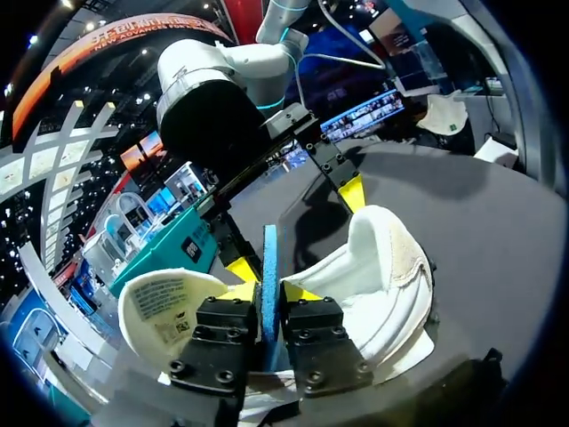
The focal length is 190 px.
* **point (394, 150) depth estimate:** 40.3 cm
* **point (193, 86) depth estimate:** 8.5 cm
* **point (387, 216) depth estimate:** 7.9 cm
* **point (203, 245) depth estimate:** 47.2 cm
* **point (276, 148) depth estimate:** 14.8 cm
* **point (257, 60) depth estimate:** 20.8 cm
